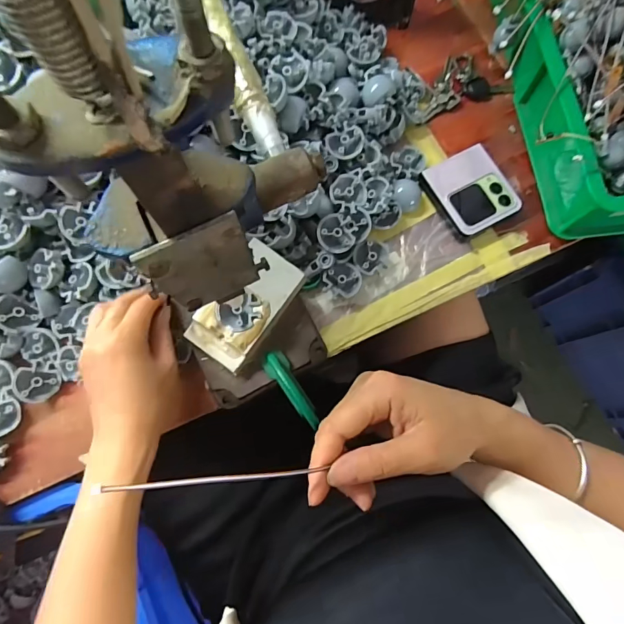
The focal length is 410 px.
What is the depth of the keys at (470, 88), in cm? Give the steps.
Edge pixels: (415, 123), (510, 89)
True size ≈ 11.7 cm
Size in the image = √((510 − 415)² + (123 − 89)²) = 101 px
Depth = focal length × true size ÷ size in the image = 410 × 11.7 ÷ 101 = 47.5 cm
